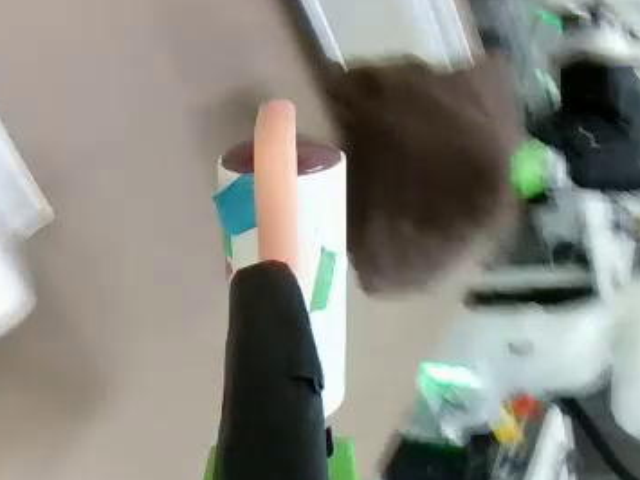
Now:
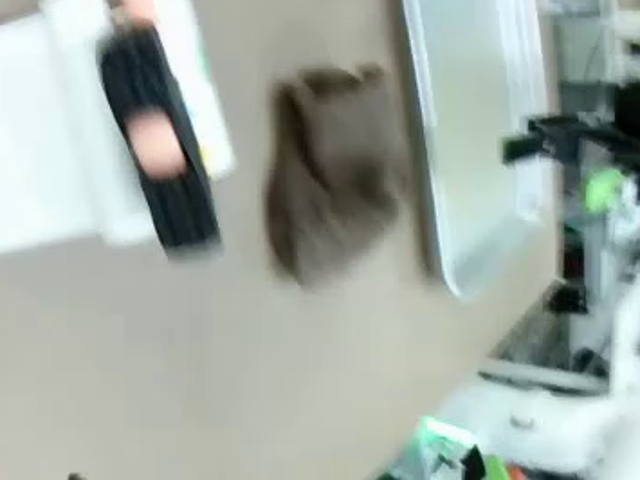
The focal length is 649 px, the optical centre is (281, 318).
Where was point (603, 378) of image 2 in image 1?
[585, 267]
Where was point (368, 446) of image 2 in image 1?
[365, 426]
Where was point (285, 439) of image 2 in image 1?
hidden
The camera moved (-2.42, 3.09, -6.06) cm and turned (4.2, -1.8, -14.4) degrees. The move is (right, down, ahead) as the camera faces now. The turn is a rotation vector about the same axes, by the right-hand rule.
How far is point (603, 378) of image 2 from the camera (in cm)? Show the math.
Match in image 1: (585, 267)
Lens distortion: too large to triangulate
Estimated depth ≈ 211.8 cm
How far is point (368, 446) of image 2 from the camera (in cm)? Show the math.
Match in image 1: (365, 426)
Lens distortion: small
With the camera's turn undone = (365, 426) rotated by (-4.2, 1.8, 14.4) degrees = (351, 496)
Shift in y = 496 − 446 = 50 px
Pixels from centre = 496 − 318 = 178 px
Depth = (focal length × move down − pixels from centre × move ahead) / shift = (649 × 3.09 − 178 × (-6.06)) / 50 = (2005.41 − (-1078.68)) / 50 = 3084.09 / 50 = 61.7 cm
